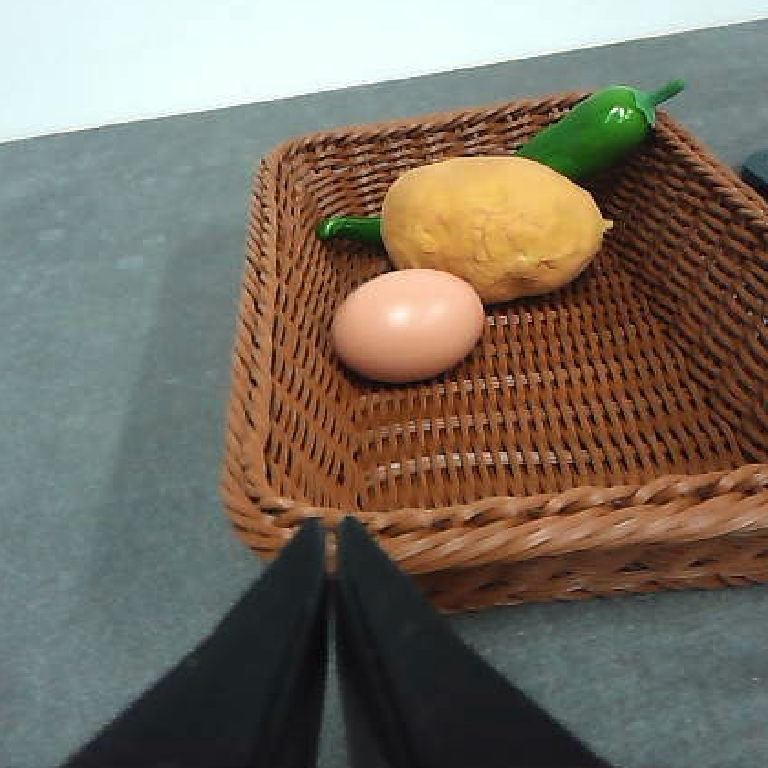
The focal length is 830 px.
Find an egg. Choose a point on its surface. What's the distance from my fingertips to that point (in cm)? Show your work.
Where the fingertips would meet: at (338, 542), depth ≈ 12.3 cm
Egg: at (406, 324), depth ≈ 31.0 cm
Ahead = object depth - fingertip depth = 31.0 - 12.3 = 18.7 cm
Right of the fingertips ≈ 2.7 cm
Down from the fingertips ≈ -3.6 cm
Total distance = sqrt(ahead^2 + right^2 + down^2) = sqrt(18.7^2 + 2.7^2 + (-3.6)^2) = 19.2 cm
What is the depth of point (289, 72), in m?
0.685
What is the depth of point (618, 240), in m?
0.392
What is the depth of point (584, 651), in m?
0.234
